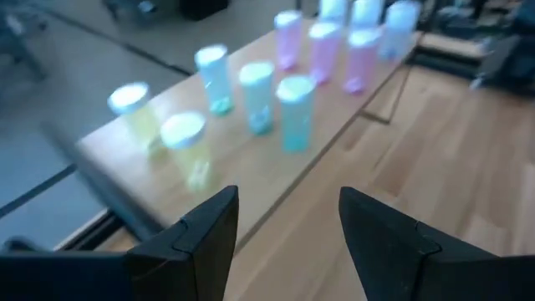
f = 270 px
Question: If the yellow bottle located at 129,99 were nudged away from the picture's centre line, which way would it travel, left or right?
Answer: Left

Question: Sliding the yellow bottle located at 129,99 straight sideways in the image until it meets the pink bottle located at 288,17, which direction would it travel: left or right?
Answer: Right

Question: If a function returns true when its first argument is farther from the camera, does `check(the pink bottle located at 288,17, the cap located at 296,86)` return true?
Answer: Yes

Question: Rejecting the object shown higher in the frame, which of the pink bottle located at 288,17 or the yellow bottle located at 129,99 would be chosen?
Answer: The yellow bottle

